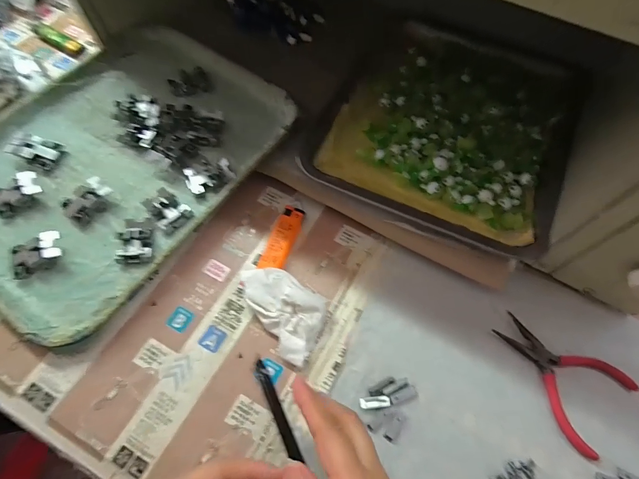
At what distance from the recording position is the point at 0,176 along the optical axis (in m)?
0.374

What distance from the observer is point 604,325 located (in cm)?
33.1

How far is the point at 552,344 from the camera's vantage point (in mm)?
311

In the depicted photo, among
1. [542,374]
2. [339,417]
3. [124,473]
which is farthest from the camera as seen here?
[542,374]

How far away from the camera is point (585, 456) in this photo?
0.895 ft

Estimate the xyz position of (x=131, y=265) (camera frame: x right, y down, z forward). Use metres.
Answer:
(-0.177, 0.025, 0.332)

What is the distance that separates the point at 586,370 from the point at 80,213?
0.499 meters

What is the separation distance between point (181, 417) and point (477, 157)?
0.377m

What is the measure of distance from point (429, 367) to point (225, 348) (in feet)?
0.607

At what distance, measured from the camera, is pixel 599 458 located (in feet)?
0.903

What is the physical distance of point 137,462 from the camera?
0.271 m

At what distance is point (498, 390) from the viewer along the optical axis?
0.985 ft

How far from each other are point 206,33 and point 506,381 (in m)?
0.560

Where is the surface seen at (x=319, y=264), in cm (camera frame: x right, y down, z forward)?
(0.0, 2.6, 35.0)

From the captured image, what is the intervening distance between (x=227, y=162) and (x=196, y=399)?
0.231 m

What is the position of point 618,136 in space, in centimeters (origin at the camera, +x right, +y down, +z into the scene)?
(27.4, -9.4, 30.8)

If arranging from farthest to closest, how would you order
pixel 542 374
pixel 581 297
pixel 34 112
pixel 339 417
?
pixel 34 112 > pixel 581 297 > pixel 542 374 > pixel 339 417

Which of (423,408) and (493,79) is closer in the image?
(423,408)

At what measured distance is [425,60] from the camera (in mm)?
443

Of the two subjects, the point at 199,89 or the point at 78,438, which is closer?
the point at 78,438

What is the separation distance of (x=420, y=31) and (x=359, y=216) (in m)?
0.311

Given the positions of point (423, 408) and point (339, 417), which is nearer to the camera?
point (339, 417)

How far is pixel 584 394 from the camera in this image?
0.297 metres
